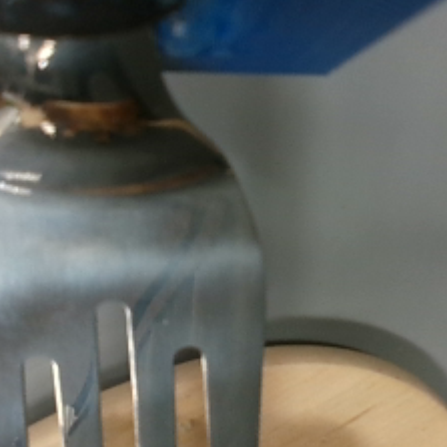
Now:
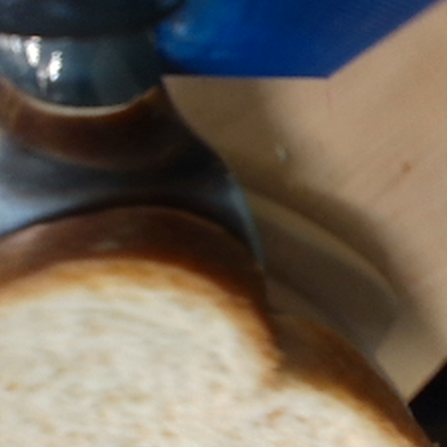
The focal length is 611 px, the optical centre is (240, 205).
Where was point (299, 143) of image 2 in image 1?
out of view
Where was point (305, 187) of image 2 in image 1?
out of view
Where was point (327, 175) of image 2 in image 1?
out of view
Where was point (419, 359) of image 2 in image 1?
out of view
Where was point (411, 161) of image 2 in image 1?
out of view
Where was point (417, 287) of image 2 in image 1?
out of view
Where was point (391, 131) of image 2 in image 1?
out of view
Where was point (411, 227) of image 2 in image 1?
out of view
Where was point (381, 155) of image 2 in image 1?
out of view
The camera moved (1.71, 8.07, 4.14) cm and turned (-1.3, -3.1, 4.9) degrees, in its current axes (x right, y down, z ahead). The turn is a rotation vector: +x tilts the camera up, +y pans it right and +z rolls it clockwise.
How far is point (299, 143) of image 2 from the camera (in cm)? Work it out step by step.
Match in image 1: out of view, so can't triangulate
Depth ≈ 11.6 cm
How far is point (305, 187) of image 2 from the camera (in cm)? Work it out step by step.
Match in image 1: out of view, so can't triangulate
Depth ≈ 11.9 cm
